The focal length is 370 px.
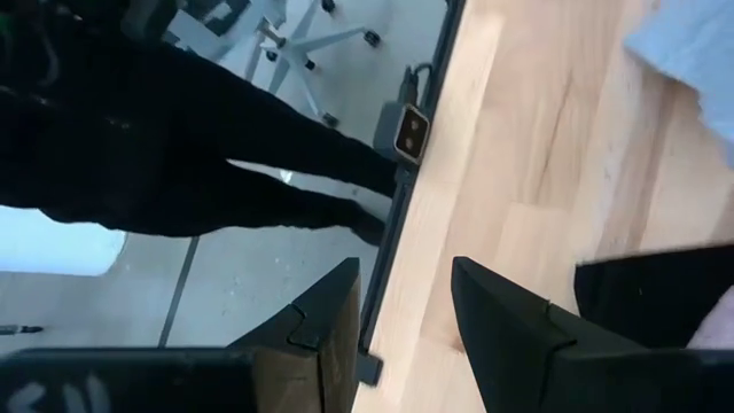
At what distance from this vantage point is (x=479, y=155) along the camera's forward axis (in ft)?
1.092

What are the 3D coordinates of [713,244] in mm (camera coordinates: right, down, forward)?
(218, 23, 231)

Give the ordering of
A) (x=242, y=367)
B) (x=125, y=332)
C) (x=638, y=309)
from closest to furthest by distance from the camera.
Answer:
(x=242, y=367) < (x=638, y=309) < (x=125, y=332)

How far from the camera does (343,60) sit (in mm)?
1686

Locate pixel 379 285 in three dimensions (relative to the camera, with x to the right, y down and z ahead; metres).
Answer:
(0.010, 0.075, 0.363)

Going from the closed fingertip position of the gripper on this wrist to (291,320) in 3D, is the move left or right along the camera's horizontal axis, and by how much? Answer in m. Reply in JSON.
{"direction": "left", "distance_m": 0.024}

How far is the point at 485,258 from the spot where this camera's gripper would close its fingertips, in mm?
221

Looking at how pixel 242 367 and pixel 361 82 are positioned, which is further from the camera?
pixel 361 82

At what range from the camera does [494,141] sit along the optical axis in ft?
1.076

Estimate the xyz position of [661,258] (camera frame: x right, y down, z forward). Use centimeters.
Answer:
(19.1, 3.3, 23.9)

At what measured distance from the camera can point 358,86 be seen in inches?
62.76

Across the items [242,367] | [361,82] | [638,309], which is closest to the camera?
[242,367]

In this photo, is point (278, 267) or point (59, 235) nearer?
point (278, 267)

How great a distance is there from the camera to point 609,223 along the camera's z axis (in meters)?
0.266

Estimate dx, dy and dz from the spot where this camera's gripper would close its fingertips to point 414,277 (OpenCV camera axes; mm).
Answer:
(32, 45, 235)

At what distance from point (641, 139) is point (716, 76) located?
0.184 feet

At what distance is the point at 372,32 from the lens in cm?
158.2

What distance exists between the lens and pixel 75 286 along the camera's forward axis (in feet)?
9.377

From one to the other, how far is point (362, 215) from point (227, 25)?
31.04 inches

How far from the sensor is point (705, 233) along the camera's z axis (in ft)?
0.771

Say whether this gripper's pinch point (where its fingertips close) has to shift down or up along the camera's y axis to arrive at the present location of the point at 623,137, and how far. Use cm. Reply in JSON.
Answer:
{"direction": "up", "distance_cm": 7.2}

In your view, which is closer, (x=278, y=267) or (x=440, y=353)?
(x=440, y=353)

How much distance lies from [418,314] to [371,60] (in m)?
1.457

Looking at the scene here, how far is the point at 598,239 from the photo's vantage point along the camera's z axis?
10.52 inches

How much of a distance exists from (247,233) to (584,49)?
173.7 centimetres

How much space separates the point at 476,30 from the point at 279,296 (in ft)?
4.801

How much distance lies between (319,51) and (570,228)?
174.7cm
